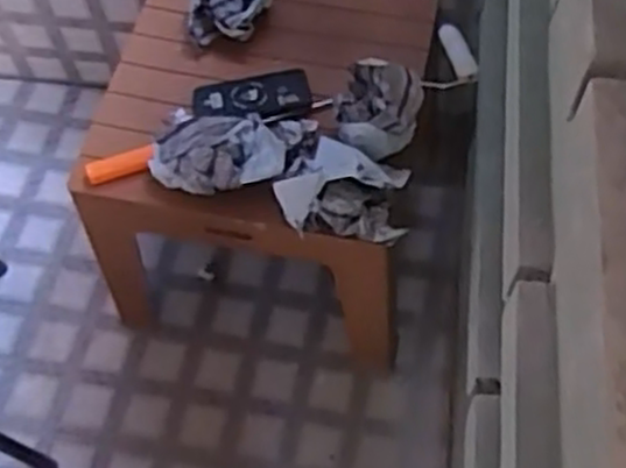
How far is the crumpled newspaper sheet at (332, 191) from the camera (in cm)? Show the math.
Edge pixels: (280, 210), (404, 230)
True size ≈ 16.4 cm
Apparent size = √((404 − 280)² + (230 − 210)²) = 126 px
Focal length ≈ 880 px
Distance from the camera = focal length × true size ÷ apparent size = 880 × 16.4 ÷ 126 = 114.5 cm
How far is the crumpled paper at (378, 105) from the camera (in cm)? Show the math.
Edge pixels: (376, 59), (376, 162)
True size ≈ 13.9 cm
Apparent size = 162 − 59 = 103 px
Distance from the camera = focal length × true size ÷ apparent size = 880 × 13.9 ÷ 103 = 118.8 cm
